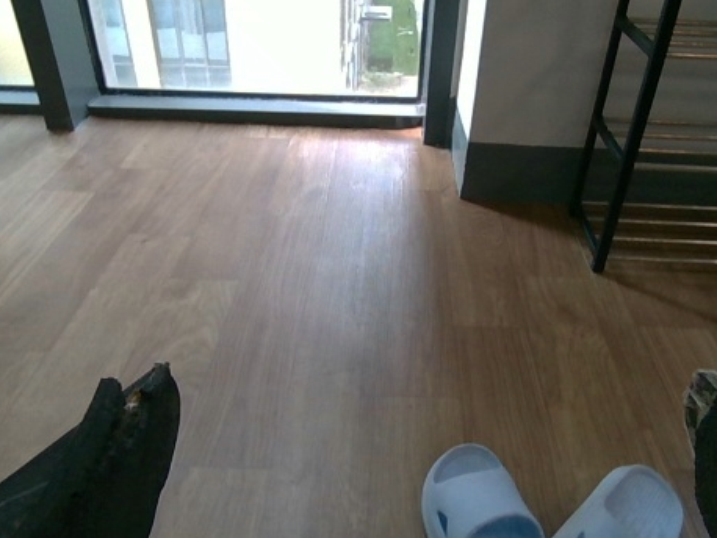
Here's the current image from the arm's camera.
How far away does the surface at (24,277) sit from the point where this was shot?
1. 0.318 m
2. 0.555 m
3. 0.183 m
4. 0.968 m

4

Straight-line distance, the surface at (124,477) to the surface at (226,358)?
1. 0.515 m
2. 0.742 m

2

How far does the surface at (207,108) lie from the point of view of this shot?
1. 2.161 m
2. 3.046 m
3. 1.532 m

3

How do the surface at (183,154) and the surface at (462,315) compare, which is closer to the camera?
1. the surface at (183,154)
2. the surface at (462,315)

2

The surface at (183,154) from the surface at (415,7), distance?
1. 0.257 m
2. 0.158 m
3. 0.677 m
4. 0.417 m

3

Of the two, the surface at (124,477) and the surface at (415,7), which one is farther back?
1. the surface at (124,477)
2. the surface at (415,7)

2

